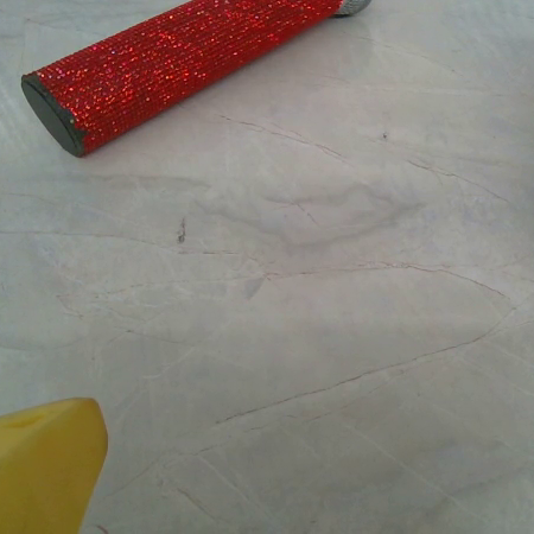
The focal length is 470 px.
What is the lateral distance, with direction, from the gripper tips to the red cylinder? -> Approximately 7.2 cm left.
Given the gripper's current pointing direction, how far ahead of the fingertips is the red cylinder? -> About 18.1 cm along the axis.
